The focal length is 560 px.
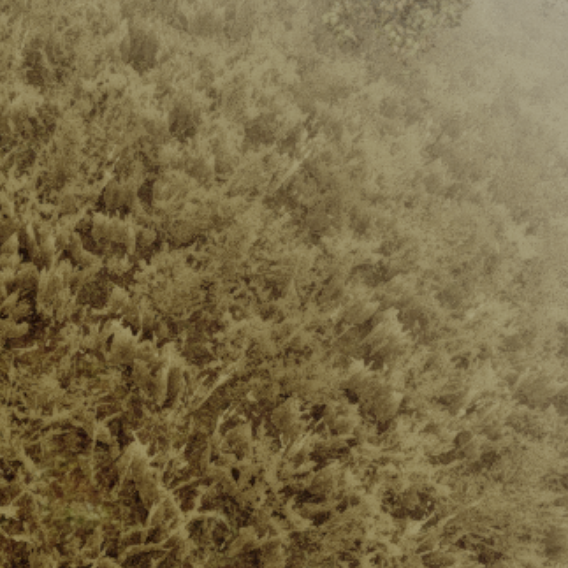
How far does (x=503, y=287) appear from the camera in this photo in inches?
198

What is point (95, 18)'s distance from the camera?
4869mm

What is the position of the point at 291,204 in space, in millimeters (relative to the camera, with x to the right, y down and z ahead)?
(55, -719, 5120)

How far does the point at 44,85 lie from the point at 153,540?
3.53 meters

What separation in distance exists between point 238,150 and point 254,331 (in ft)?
6.04

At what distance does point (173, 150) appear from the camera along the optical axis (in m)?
4.45

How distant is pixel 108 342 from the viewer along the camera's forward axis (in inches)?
141

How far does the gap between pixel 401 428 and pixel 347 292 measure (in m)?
1.19

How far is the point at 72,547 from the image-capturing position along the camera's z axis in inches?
110

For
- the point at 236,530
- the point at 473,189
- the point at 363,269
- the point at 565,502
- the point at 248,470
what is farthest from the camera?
the point at 473,189

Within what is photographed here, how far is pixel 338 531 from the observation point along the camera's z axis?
3393 millimetres

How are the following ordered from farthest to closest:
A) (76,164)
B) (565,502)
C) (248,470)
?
(565,502), (76,164), (248,470)

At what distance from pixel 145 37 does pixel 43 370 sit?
3444mm

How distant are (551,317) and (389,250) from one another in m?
1.71

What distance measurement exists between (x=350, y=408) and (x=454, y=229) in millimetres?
2310

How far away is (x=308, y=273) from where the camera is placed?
4.41 m

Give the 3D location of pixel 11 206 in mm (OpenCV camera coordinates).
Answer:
(-1671, -472, 3388)

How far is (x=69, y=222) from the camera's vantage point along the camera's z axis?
3.55 m

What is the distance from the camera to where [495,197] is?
21.4ft

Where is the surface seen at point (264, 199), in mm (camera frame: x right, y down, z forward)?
(-180, -751, 5004)

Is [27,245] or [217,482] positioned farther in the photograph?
[27,245]

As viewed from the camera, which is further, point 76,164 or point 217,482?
point 76,164

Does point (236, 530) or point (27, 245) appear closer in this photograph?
point (236, 530)
